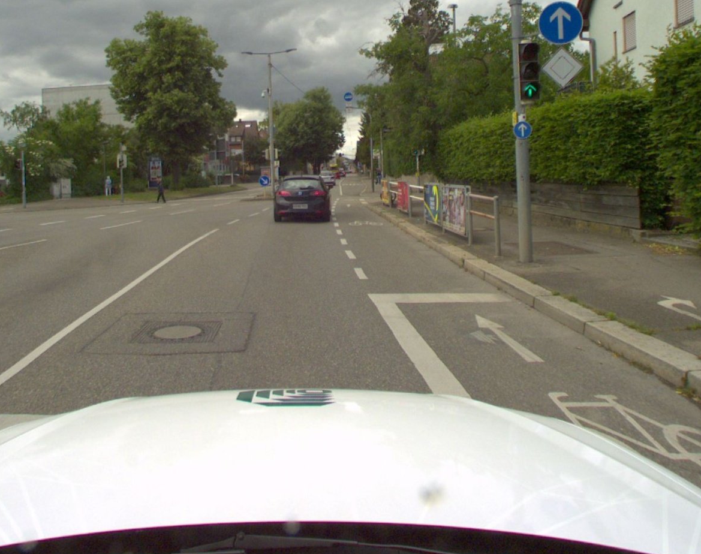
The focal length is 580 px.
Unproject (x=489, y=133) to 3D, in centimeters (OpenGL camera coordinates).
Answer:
(375, 395, -1625)

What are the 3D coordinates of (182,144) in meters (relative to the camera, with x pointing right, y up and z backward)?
(-13.31, 10.10, -43.46)

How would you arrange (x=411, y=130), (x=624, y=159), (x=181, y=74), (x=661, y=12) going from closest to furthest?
(x=624, y=159)
(x=661, y=12)
(x=411, y=130)
(x=181, y=74)

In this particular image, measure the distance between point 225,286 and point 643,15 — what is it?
571 inches

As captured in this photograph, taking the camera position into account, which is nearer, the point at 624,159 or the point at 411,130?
the point at 624,159

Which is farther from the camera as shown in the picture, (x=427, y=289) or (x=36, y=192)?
(x=36, y=192)

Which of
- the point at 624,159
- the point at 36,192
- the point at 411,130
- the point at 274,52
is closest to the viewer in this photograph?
the point at 624,159

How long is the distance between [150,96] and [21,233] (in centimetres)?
2856

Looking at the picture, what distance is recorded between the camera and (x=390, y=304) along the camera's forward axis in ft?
22.7

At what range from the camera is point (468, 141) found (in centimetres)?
1811

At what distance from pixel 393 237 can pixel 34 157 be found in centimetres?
3140

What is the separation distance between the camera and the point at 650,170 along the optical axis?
1056cm

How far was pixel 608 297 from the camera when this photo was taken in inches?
266

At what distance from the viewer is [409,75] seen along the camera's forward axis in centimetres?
2206

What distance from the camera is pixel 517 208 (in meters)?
16.1

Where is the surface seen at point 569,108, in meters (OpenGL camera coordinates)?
(4.09, 3.18, -11.30)

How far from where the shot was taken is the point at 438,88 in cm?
2223

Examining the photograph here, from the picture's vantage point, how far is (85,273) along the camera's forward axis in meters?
8.73

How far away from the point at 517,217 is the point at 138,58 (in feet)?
125

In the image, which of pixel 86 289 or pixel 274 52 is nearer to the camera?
pixel 86 289

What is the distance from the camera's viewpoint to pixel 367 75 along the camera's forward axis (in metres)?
25.6

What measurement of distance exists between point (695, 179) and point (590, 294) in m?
2.87

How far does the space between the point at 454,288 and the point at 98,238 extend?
30.7 ft
